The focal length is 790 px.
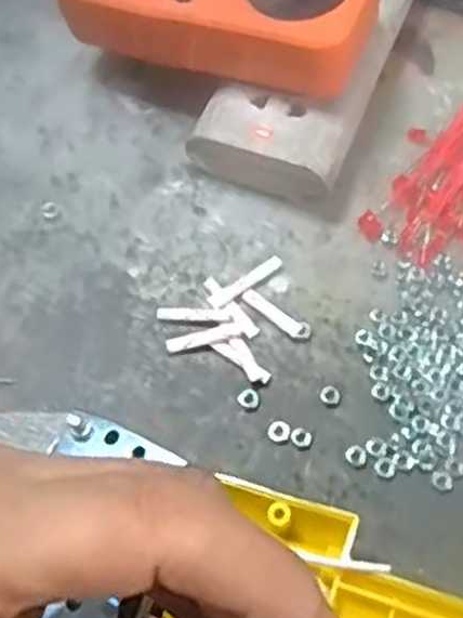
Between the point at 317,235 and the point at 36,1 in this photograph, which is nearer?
the point at 317,235

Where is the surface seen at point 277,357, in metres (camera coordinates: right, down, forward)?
(0.018, 0.018, 0.301)

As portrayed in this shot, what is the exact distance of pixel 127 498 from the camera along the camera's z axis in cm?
14.6

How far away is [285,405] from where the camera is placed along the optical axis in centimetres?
29.3

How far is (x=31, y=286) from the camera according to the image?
0.318 metres

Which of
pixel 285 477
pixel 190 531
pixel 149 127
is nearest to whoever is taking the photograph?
pixel 190 531

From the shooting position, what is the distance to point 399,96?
350mm

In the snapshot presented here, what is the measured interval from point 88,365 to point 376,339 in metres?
0.108

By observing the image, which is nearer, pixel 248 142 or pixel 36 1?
pixel 248 142

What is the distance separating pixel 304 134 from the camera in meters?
0.310

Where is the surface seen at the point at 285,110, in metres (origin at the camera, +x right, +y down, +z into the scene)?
(0.022, -0.081, 0.316)

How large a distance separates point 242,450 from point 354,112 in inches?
5.68

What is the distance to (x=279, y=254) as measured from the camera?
0.321 m

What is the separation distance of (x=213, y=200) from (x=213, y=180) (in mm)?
11

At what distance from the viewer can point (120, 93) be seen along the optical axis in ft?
1.170

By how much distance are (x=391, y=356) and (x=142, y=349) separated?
93mm

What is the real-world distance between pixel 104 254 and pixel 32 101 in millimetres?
87

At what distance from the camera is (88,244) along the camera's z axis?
32.3cm

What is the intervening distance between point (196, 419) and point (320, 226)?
0.094m

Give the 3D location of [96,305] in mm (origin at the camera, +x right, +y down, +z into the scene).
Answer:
(-51, -2, 312)

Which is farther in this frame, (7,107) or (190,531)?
(7,107)

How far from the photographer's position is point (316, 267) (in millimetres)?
318

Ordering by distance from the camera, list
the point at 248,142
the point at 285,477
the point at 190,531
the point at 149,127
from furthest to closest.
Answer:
the point at 149,127, the point at 248,142, the point at 285,477, the point at 190,531
